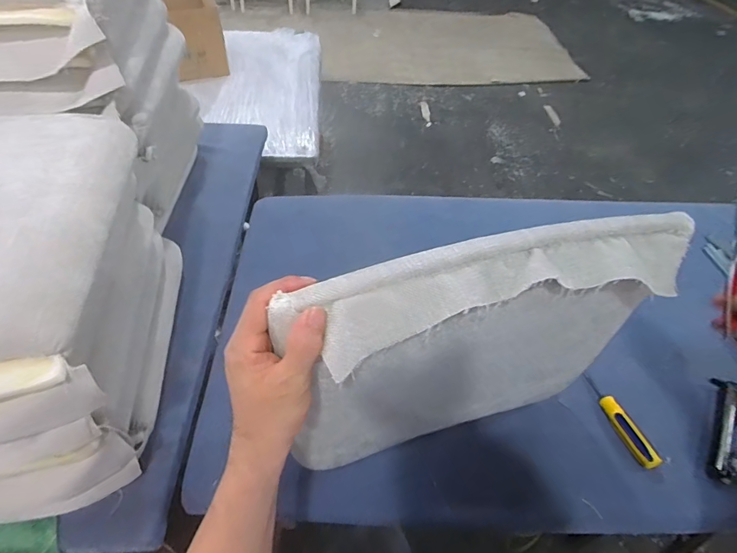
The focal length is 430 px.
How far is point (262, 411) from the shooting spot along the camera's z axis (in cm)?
33.1

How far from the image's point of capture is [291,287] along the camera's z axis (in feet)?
1.160

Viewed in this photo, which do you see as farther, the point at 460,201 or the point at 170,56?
the point at 460,201

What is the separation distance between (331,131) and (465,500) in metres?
2.571

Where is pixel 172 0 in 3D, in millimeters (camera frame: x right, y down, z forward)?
(-817, -1147, 1780)

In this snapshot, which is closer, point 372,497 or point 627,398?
point 372,497

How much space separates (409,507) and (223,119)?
1425mm

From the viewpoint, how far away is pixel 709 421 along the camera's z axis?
700mm

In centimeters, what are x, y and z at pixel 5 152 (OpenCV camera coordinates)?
(-42.7, -14.6, 50.3)

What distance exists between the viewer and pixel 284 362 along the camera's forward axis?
326 millimetres

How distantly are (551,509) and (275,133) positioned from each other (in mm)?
1343

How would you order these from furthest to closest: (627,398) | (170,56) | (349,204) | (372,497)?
(349,204)
(170,56)
(627,398)
(372,497)

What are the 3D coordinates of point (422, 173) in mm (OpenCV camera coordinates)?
(313, -590, 2457)

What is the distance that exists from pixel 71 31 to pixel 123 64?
0.083m

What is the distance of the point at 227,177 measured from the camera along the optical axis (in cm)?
107.2

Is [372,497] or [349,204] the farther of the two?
[349,204]

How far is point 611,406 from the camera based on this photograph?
696mm

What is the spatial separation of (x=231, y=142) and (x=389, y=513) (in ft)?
3.144

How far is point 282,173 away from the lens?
2434 mm

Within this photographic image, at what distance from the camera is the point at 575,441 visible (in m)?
0.660

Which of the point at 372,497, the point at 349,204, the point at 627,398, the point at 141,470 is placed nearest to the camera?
the point at 141,470

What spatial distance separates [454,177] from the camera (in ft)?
7.770

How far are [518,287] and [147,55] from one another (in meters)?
0.720
